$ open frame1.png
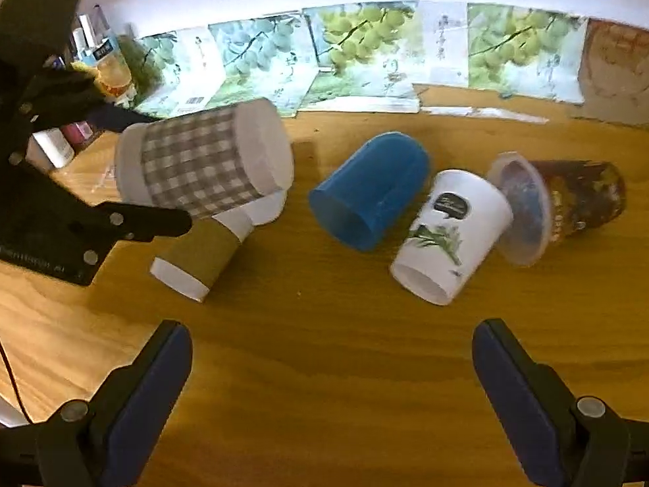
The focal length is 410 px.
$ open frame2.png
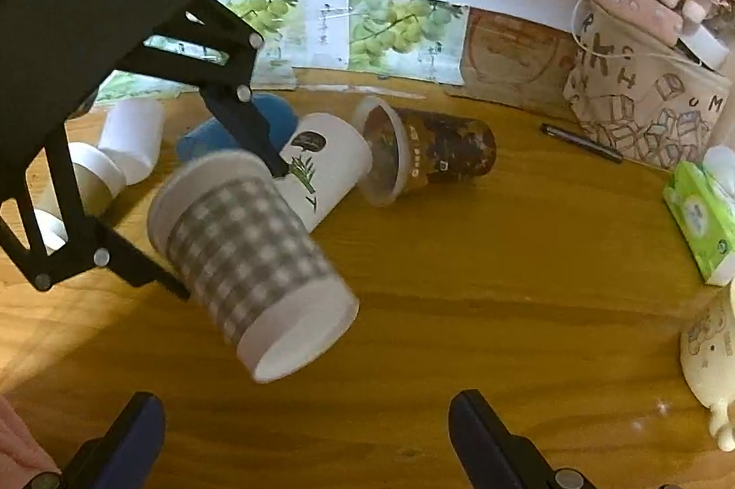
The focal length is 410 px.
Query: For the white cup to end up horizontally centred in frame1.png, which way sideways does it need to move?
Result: left
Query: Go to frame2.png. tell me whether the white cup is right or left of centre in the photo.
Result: left
